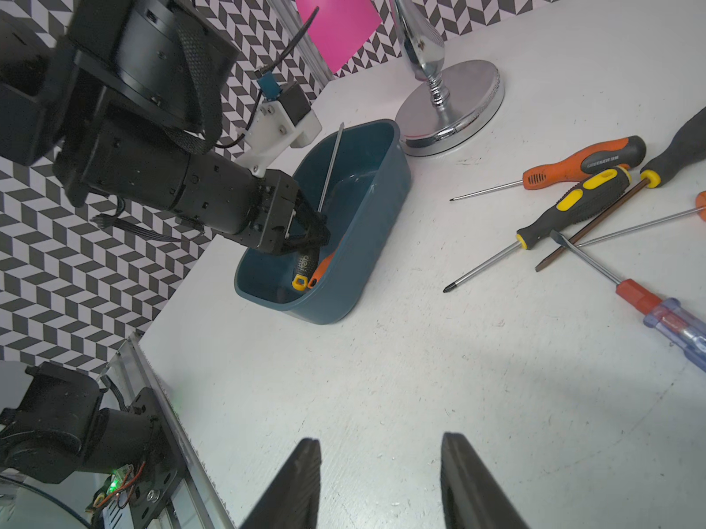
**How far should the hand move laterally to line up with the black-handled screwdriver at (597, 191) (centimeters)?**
17 centimeters right.

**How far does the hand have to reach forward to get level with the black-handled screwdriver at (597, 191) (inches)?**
Approximately 6 inches.

